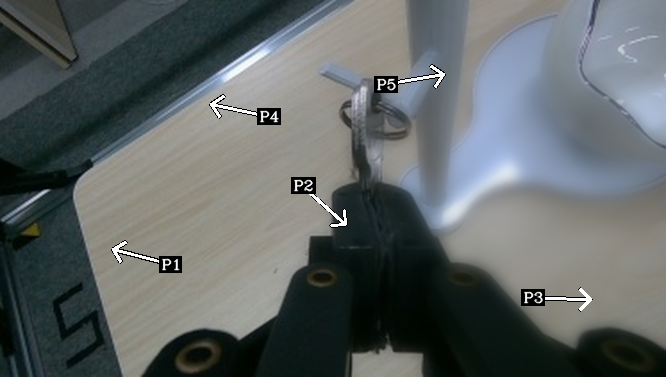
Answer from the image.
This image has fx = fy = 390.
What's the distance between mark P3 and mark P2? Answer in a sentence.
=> A straight line from mark P3 to mark P2 would be 26.6 centimetres long.
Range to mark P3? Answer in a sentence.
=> Measured from the camera, mark P3 is 27.2 centimetres away.
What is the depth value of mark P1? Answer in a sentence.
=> Mark P1 appears at a camera distance of 37.3 centimetres.
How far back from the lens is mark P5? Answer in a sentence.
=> The range from the camera to mark P5 is 15.0 centimetres.
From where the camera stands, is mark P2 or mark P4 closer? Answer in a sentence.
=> Looking at mark P2 and mark P4, the camera sits closer to mark P2.
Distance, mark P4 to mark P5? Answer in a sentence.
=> Measured point to point, mark P4 and mark P5 are 31.5 centimetres apart.
